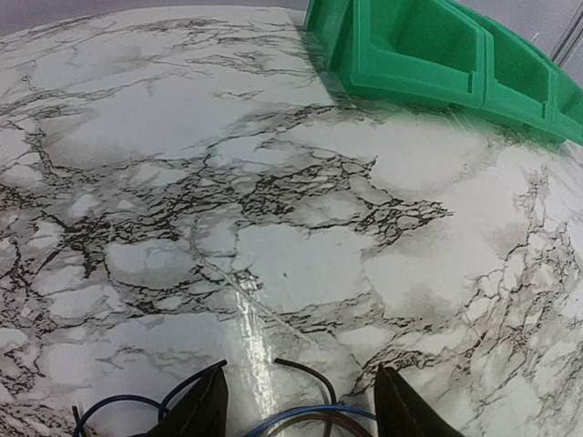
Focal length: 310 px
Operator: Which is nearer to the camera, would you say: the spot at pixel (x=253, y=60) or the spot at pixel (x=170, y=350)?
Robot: The spot at pixel (x=170, y=350)
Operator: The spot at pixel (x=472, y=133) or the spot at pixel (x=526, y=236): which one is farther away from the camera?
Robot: The spot at pixel (x=472, y=133)
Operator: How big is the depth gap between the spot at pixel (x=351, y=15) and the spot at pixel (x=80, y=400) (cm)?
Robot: 9.9 cm
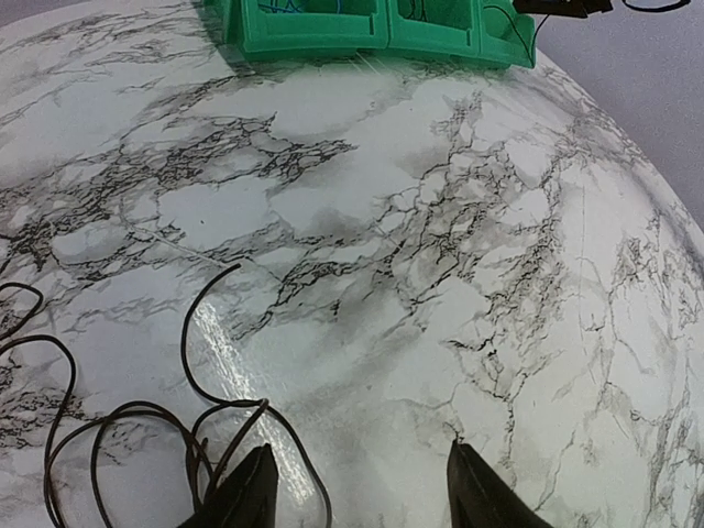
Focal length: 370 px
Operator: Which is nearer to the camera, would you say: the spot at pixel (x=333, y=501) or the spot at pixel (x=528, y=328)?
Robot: The spot at pixel (x=333, y=501)
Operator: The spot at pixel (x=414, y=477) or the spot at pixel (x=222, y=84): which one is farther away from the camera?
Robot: The spot at pixel (x=222, y=84)
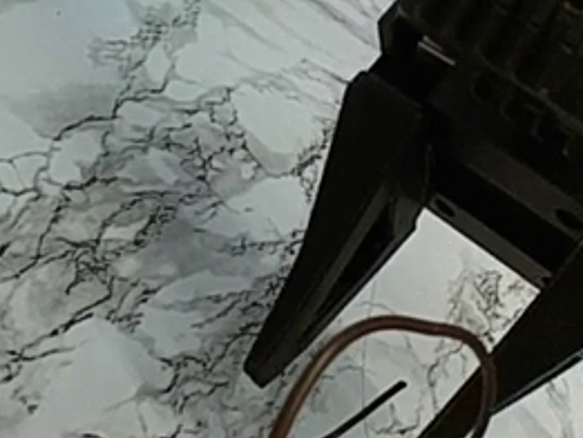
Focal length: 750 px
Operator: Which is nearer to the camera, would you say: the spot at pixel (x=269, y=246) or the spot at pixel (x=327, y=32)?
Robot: The spot at pixel (x=269, y=246)
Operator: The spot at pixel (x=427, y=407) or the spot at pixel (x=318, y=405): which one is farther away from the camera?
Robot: The spot at pixel (x=427, y=407)
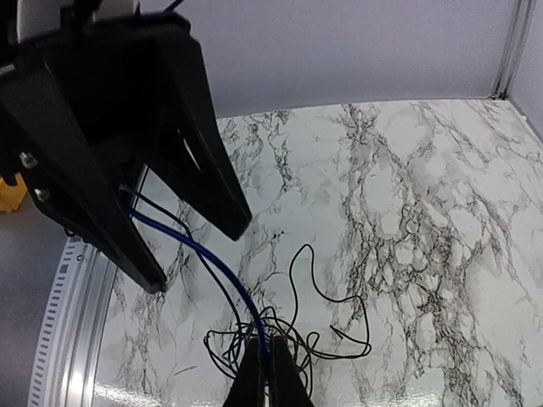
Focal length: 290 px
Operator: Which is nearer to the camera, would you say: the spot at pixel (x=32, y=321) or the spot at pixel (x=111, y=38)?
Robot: The spot at pixel (x=111, y=38)
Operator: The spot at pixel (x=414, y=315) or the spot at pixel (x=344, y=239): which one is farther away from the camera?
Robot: The spot at pixel (x=344, y=239)
